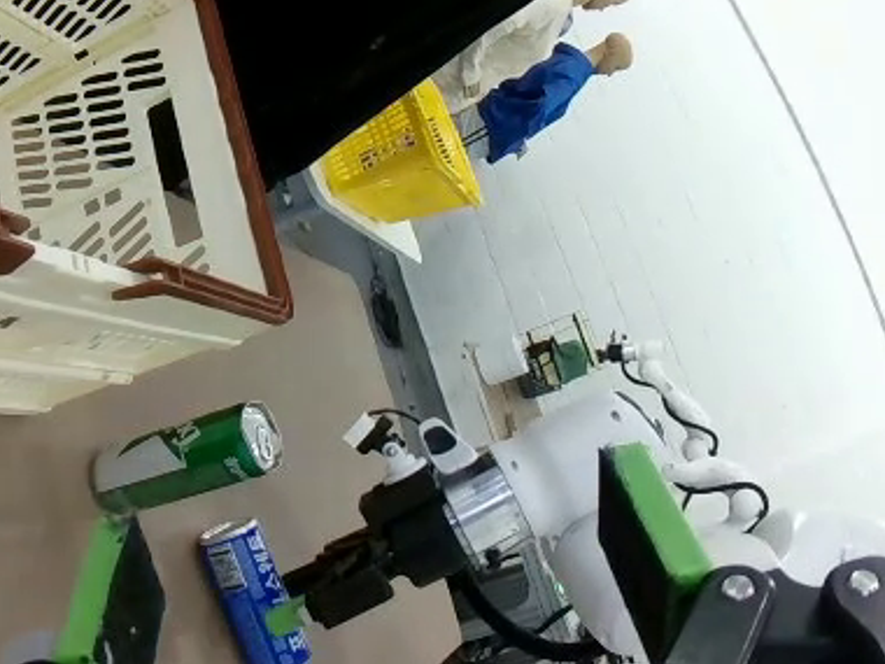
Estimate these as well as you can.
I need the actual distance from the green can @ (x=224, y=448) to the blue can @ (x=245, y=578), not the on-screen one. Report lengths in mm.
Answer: 169 mm.
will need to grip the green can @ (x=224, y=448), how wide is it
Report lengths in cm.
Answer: 4.7 cm.
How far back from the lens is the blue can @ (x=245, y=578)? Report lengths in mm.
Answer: 640 mm.
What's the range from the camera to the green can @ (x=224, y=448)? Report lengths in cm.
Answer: 54.2 cm.
